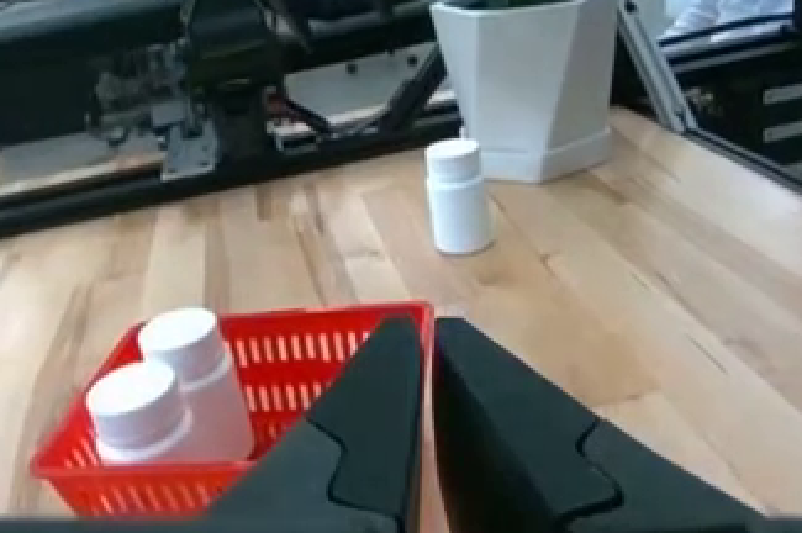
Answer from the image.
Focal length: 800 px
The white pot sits 58.6 cm from the camera.
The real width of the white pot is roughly 11.9 cm.
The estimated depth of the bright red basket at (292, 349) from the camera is 37.4 cm.
